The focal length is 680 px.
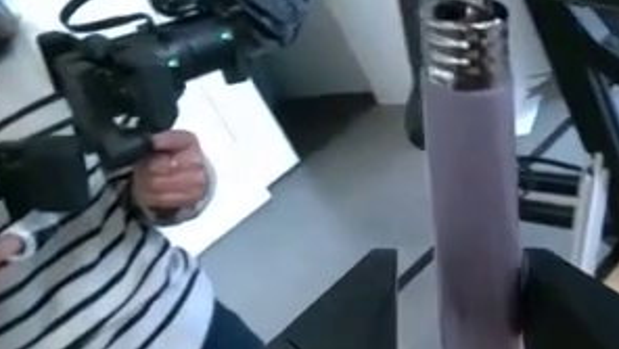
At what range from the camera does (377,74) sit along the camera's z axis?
11.347ft

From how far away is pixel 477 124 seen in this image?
0.085 meters

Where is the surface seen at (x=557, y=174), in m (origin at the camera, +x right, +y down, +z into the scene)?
(0.291, 0.000, 0.769)

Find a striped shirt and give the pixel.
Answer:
(78, 318)

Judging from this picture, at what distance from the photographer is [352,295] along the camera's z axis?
8.7cm

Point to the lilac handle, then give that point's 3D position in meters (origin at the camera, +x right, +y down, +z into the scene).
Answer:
(475, 264), at (0.023, 0.012, 0.093)

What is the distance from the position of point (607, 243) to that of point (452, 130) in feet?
2.118

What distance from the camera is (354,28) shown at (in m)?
3.380

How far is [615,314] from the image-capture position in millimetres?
77

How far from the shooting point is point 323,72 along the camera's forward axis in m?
3.685

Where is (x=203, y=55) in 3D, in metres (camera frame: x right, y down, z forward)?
(-0.072, -0.083, 0.486)

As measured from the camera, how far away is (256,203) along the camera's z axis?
313.2cm

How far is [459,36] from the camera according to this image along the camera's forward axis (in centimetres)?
8.1
